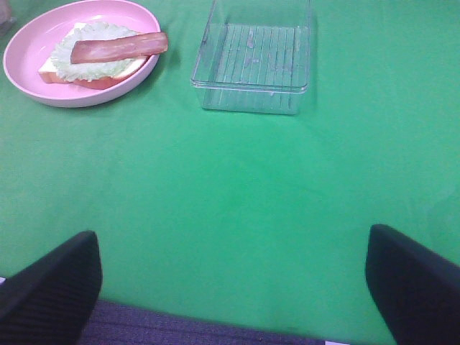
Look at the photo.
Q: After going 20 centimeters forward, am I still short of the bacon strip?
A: Yep
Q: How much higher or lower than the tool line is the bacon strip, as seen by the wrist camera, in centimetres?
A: up: 4.6
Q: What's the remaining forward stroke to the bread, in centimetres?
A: 36.1
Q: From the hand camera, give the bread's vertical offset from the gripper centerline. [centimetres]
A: up: 1.0
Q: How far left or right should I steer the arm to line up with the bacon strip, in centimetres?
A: left: 9.7
